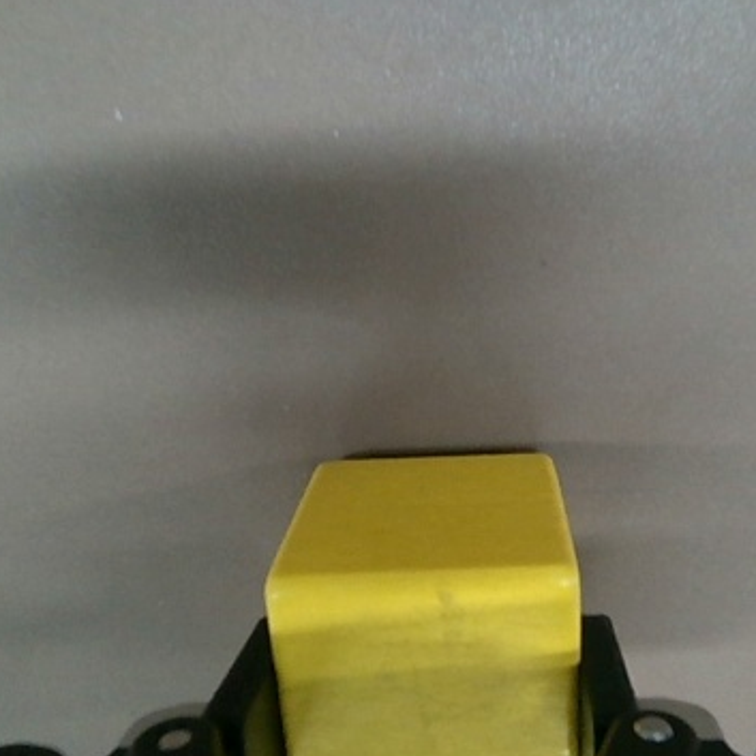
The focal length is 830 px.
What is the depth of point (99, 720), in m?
0.203
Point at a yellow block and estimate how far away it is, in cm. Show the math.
Location: (425, 577)
Edge pixels: (272, 647), (578, 634)
Apparent size = √((578 − 272)² + (647 − 634)²) = 306 px
True size ≈ 5.0 cm
Depth = focal length × true size / apparent size = 830 × 5.0 / 306 = 13.6 cm
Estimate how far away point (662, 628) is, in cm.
20.1
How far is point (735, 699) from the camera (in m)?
0.206
